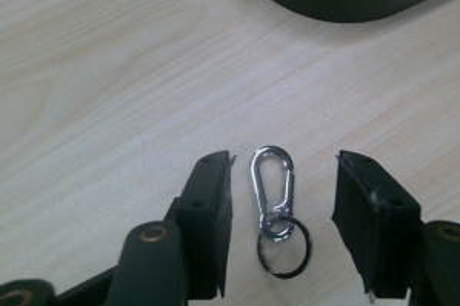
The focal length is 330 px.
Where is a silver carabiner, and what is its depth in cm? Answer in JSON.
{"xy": [266, 153], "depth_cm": 17.6}
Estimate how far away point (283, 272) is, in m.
0.17
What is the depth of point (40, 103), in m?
0.17
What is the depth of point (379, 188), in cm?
7.8
